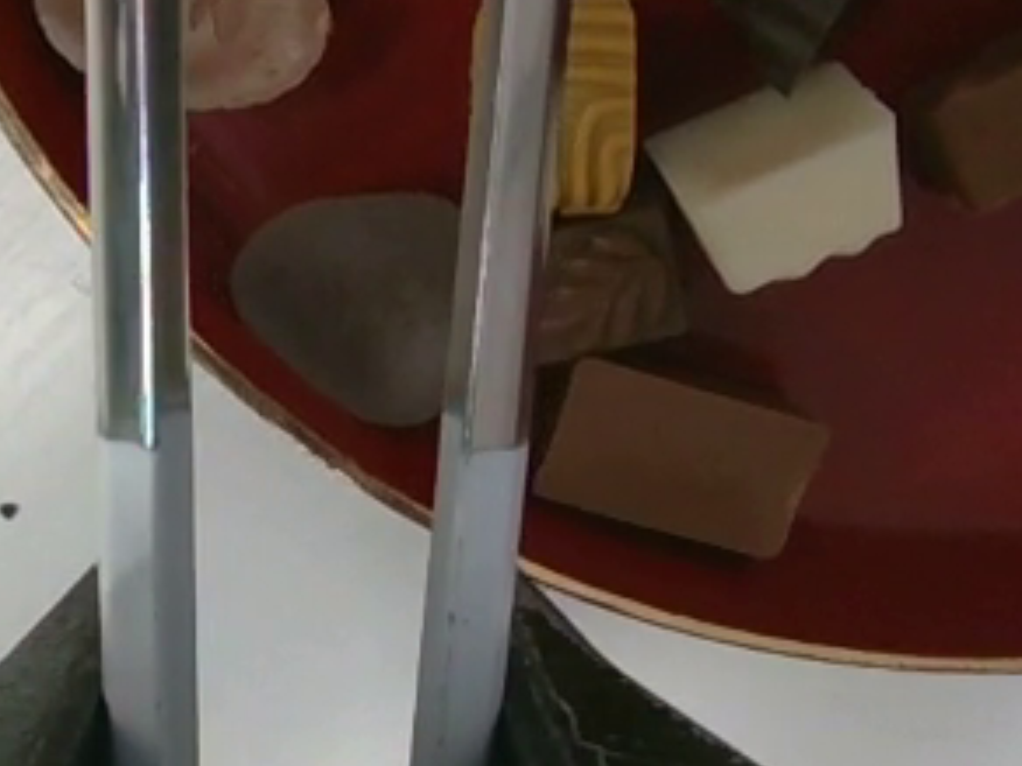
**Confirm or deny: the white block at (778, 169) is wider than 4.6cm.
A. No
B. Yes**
A

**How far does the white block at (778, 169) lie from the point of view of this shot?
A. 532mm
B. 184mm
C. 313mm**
B

